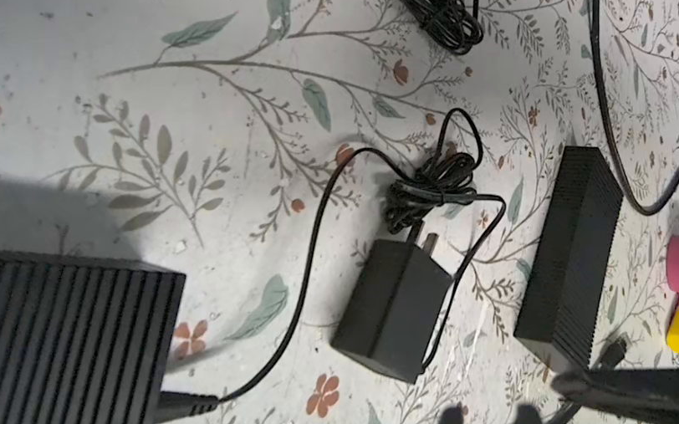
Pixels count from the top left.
Question: How distant is the point at <129, 53> from the point at <656, 28>?
(1) 0.938 meters
(2) 0.553 meters
Answer: 2

Question: In this image, which is closer: the point at <181, 149> or the point at <489, 423>?
(1) the point at <181, 149>
(2) the point at <489, 423>
Answer: 1

Question: Estimate the distance between the camera and the point at <129, 53>.
(1) 0.196 meters
(2) 0.380 meters
Answer: 1

Question: camera to the point at <93, 88> distance pls
(1) 0.191 meters
(2) 0.398 meters
Answer: 1

Question: camera to the point at <656, 28> distance pls
(1) 0.359 meters
(2) 0.158 meters
(3) 0.542 meters
(4) 0.238 meters
Answer: 3

Question: Give me the range from the camera to the point at <630, 25>.
(1) 0.492 meters
(2) 0.807 meters
(3) 0.183 meters
(4) 0.300 meters
Answer: 1

Question: What's the z-distance of the point at <26, 145> from the camera?
(1) 0.650 meters
(2) 0.182 meters
(3) 0.097 meters
(4) 0.344 meters
Answer: 2

Question: how far is the point at <26, 145> from the point at <630, 25> in real life
(1) 0.504 meters
(2) 0.355 meters
(3) 0.250 meters
Answer: 1

